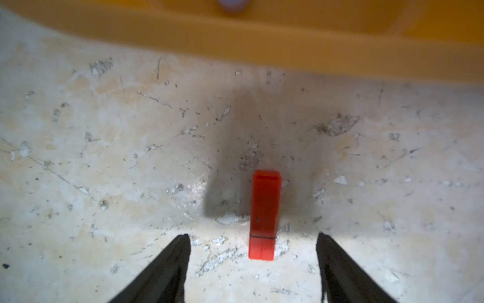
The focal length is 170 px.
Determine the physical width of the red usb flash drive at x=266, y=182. around 0.6 inches
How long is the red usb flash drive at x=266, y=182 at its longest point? around 2.1 inches
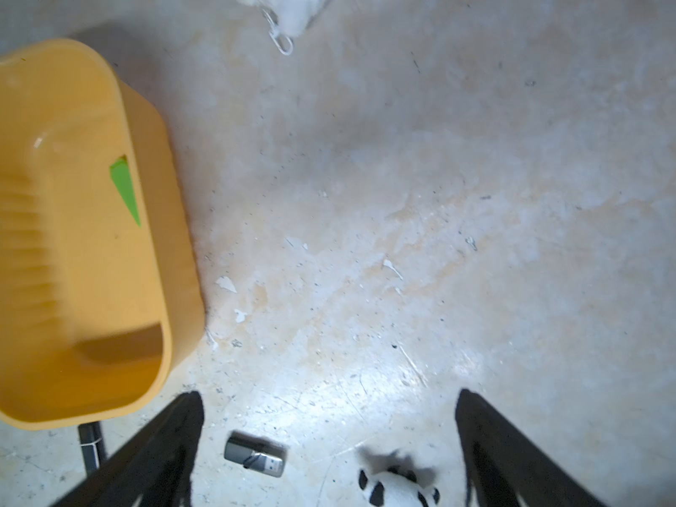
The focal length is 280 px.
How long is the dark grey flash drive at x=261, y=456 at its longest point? around 2.1 inches
